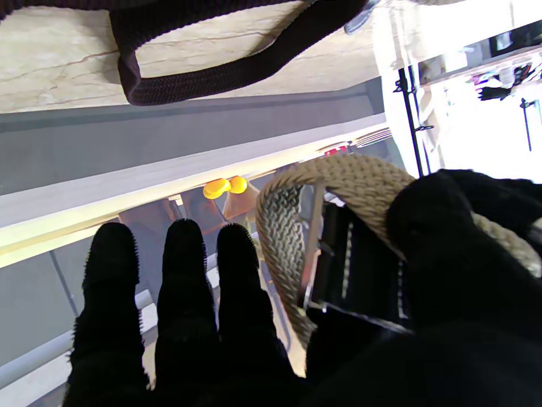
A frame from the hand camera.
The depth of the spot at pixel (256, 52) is 35.8 cm.
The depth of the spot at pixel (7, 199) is 29.4 cm.
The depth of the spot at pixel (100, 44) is 22.7 cm.
